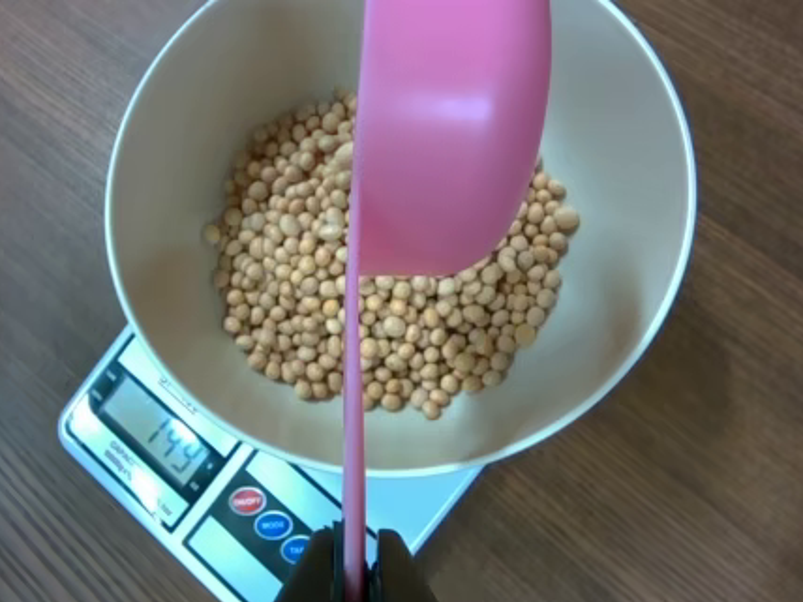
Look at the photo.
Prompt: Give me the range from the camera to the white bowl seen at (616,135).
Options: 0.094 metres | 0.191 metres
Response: 0.191 metres

